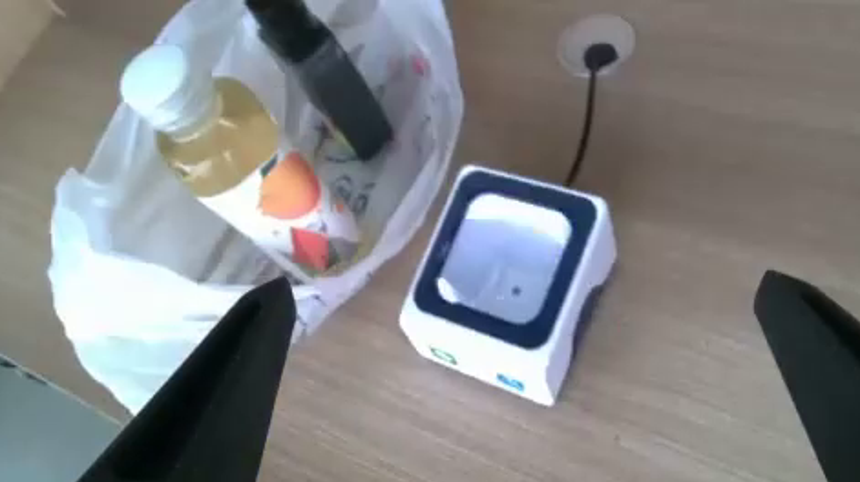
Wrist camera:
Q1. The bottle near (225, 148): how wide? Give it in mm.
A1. I'd say 63 millimetres.

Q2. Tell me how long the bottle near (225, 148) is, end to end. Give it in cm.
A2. 16.3 centimetres, roughly.

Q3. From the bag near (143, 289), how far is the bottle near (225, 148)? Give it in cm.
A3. Approximately 9.9 centimetres.

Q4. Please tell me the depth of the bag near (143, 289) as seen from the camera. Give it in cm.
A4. Depth: 35.1 centimetres.

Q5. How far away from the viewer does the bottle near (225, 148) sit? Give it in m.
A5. About 0.329 metres from the camera.

